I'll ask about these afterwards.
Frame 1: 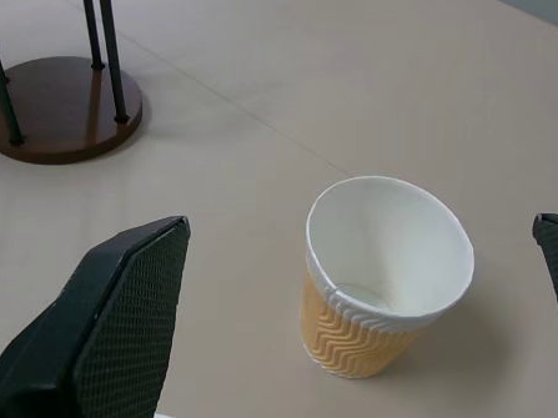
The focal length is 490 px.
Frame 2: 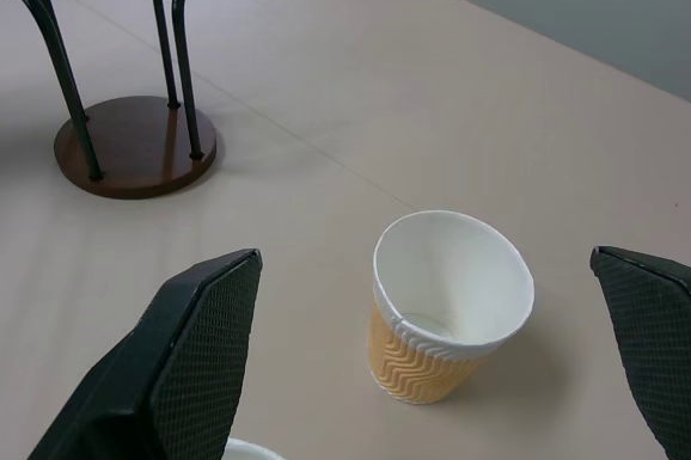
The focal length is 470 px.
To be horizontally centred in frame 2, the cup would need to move left.
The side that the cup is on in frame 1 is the right.
